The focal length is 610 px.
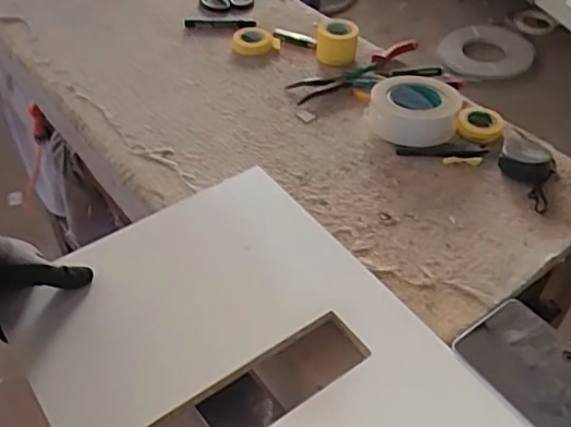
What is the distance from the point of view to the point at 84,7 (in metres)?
1.12

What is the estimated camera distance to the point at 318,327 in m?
0.63

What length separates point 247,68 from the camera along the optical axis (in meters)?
0.98

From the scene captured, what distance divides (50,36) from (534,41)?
200.6cm

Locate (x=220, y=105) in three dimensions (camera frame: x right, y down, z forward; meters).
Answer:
(-0.098, -0.164, 0.919)

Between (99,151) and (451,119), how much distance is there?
0.49 meters

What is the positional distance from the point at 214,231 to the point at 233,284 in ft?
0.24

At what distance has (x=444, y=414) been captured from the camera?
571 millimetres

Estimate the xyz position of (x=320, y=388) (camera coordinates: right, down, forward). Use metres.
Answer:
(0.035, 0.170, 0.594)

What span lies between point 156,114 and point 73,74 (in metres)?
0.19

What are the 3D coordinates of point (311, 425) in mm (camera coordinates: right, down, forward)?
(24, 198, 567)

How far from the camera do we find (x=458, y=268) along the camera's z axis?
69.9 centimetres

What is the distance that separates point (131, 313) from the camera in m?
0.64

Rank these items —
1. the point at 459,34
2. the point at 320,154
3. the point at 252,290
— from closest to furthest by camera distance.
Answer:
the point at 252,290 → the point at 320,154 → the point at 459,34

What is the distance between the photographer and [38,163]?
1.37 meters

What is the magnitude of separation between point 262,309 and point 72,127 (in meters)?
0.46

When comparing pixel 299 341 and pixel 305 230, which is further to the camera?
pixel 305 230

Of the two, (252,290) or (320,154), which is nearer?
(252,290)

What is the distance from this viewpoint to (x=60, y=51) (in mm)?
1020

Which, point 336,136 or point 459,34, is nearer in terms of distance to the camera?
point 336,136

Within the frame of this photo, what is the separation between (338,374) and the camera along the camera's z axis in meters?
0.60

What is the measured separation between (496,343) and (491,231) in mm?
174

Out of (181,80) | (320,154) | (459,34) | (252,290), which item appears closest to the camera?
(252,290)
